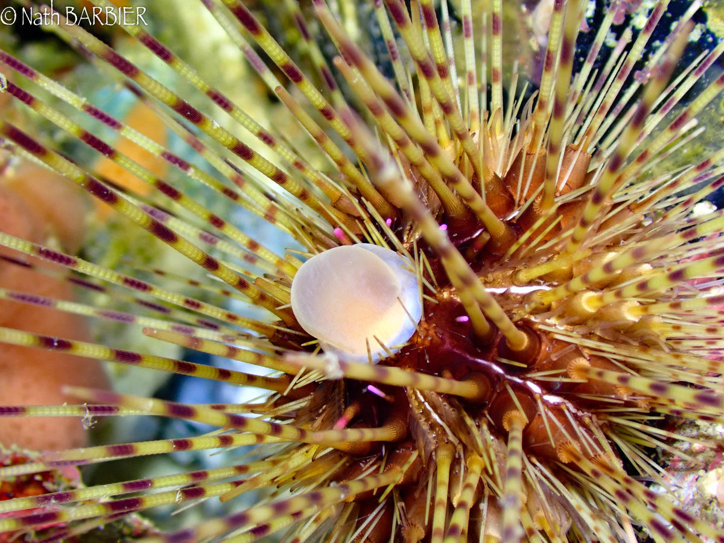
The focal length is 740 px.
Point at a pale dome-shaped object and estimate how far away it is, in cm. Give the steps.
Location: (357, 300)
Endpoints: (292, 291), (420, 308)
Size in the image = √((420 - 292)² + (308 - 291)²) = 129 px
Real size ≈ 1.2 cm
Depth = focal length × real size / size in the image = 740 × 1.2 / 129 = 6.9 cm
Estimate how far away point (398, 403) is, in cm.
7.3
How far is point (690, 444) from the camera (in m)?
0.077
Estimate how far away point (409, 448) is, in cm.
7.2
